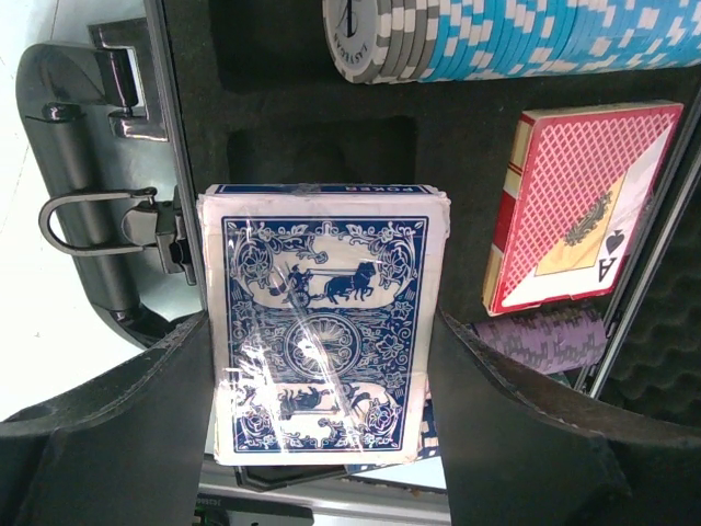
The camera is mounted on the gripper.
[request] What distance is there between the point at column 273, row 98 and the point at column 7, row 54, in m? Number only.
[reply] 0.106
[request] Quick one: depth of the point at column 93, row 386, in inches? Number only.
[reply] 3.3
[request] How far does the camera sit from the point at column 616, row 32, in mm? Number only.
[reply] 150
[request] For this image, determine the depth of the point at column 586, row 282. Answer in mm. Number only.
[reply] 226
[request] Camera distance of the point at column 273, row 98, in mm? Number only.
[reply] 151
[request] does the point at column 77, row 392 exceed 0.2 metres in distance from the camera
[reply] No
